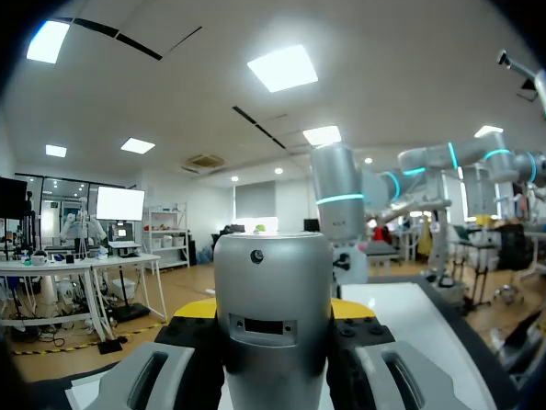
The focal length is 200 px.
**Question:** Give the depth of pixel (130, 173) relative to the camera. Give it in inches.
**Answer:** 167.8 inches

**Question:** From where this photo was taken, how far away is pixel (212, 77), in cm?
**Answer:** 178.5 centimeters

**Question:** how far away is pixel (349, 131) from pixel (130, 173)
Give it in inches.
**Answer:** 213.6 inches

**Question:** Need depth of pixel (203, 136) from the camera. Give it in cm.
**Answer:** 316.1 centimeters

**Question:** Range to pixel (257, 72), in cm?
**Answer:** 167.4 centimeters

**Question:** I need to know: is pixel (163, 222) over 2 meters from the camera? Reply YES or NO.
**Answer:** YES

